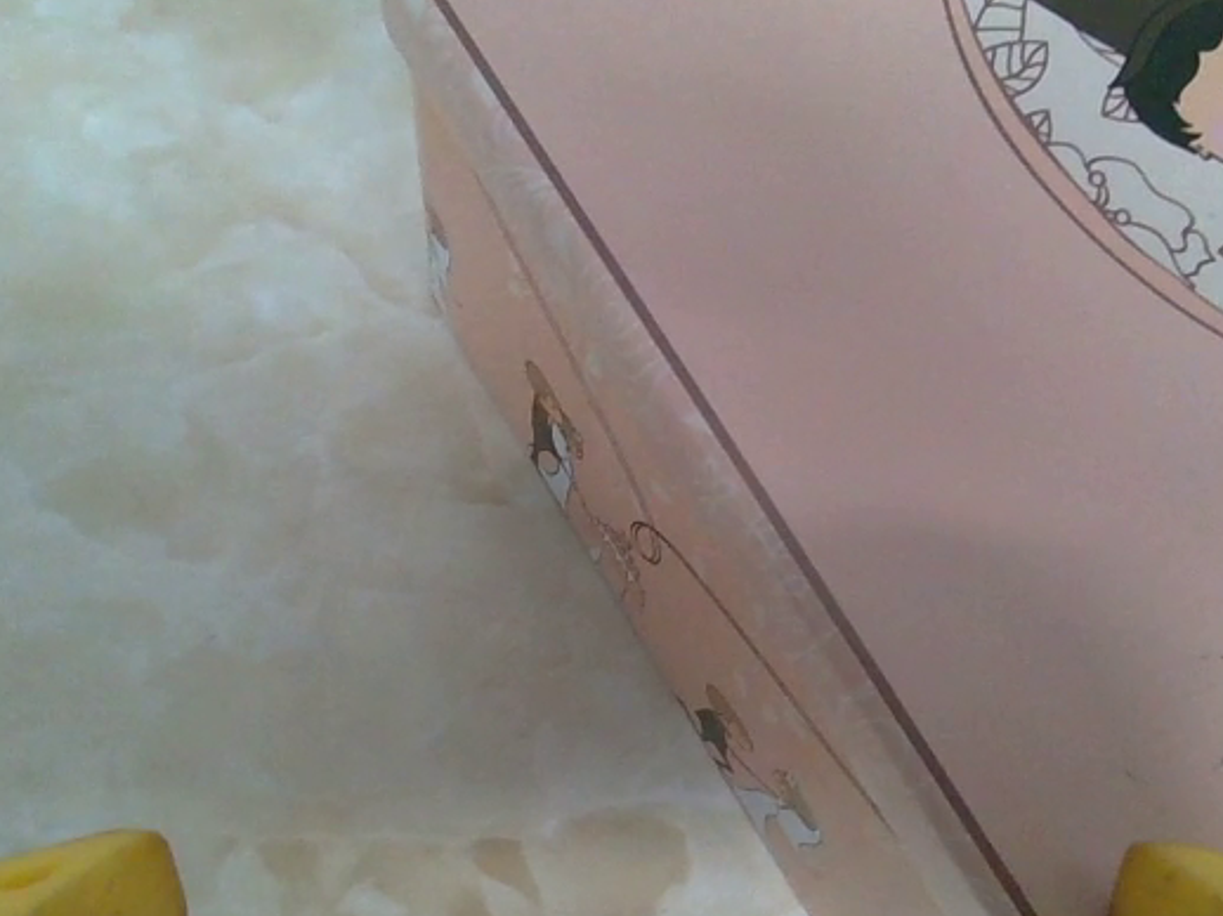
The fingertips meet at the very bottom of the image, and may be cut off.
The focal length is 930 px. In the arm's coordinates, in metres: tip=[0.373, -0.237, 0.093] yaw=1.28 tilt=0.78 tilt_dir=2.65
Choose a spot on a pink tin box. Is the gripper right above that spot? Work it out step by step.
Pink tin box: at (938, 326)
Going straight down, the gripper lands at: (557, 868)
Gap right in the picture ≈ 0.032 m
Gap up in the picture ≈ 0.061 m
Picture right, in the arm's axes = (cos(yaw), sin(yaw)) = (cos(1.28), sin(1.28)) = (0.287, 0.958)
Picture up, in the arm's axes = (-sin(yaw), cos(yaw)) = (-0.958, 0.287)
Move = gap right × picture right + gap up × picture up = 0.032 × (0.287, 0.958) + 0.061 × (-0.958, 0.287) = (-0.049, 0.048) m
Target = tip + move = (0.373, -0.237) + (-0.049, 0.048) = (0.324, -0.189) m
Length of the move = √((-0.049)² + 0.048²) = 0.069 m
Lined up (within 0.02 m)? 0.069 ≥ 0.02, so no
